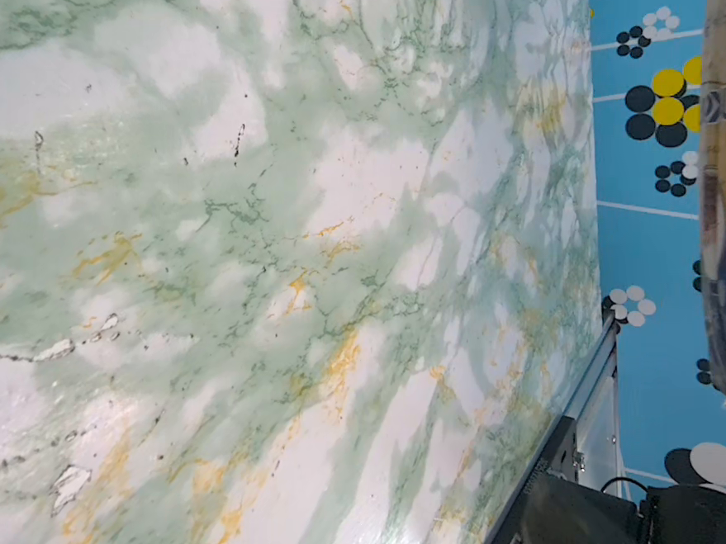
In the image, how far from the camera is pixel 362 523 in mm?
285

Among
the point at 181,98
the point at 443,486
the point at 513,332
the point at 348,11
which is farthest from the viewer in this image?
the point at 513,332

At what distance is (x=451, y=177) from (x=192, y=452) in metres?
0.219

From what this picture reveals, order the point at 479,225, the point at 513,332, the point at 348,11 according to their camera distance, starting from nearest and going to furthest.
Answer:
the point at 348,11
the point at 479,225
the point at 513,332

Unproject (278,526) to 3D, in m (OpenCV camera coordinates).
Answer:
(-0.035, 0.091, 0.231)

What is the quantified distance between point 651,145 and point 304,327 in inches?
22.97

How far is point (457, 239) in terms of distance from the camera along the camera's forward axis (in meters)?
0.358

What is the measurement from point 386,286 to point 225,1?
155 mm

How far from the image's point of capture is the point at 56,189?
0.134 m

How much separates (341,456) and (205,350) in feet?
0.334

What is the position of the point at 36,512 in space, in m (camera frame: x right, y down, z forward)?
(-0.086, 0.059, 0.141)

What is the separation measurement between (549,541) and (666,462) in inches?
30.84

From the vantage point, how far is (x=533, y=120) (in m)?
0.472

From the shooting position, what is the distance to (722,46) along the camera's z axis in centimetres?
32.0

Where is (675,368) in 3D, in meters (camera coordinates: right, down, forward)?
(0.349, 0.097, 0.755)

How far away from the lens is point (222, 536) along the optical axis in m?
0.203

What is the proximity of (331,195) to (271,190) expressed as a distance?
0.039 meters

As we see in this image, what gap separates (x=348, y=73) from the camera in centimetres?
24.5

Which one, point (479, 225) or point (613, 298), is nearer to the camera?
point (479, 225)

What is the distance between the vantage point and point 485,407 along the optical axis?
414mm

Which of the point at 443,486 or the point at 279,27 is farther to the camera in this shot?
the point at 443,486

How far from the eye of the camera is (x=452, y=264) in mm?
354
